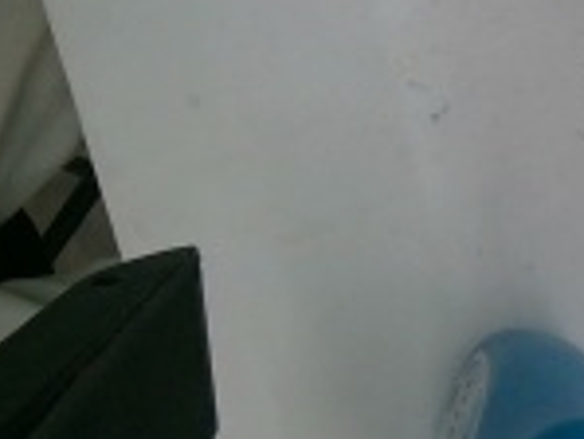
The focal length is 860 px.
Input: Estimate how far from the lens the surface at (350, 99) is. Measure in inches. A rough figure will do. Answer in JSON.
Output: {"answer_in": 12}
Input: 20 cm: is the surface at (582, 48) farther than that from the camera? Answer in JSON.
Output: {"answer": true}
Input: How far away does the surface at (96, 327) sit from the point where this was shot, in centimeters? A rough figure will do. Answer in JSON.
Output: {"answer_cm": 8}
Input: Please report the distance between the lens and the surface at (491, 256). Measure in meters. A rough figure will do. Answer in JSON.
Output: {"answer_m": 0.30}
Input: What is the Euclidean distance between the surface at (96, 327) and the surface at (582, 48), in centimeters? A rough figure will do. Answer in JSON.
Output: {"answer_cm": 25}
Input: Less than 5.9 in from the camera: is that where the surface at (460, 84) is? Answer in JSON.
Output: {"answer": false}
